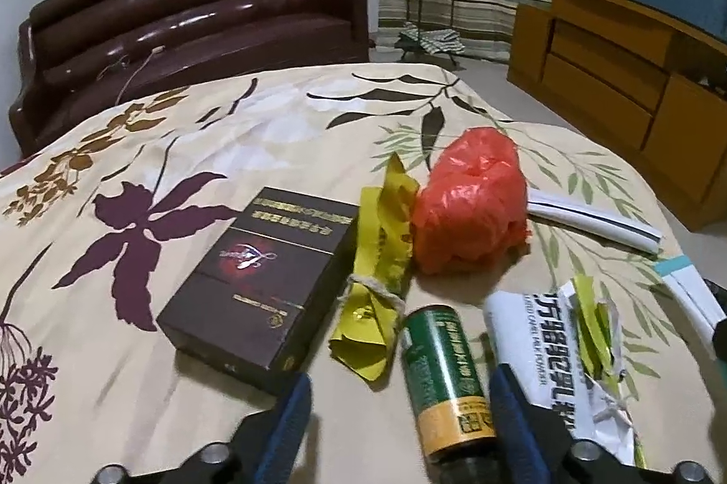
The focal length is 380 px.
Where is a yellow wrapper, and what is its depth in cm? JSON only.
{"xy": [364, 338], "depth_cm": 13.7}
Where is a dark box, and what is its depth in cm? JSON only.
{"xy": [254, 304], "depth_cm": 13.2}
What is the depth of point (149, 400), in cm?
12.5
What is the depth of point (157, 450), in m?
0.113
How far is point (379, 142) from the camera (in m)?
0.245
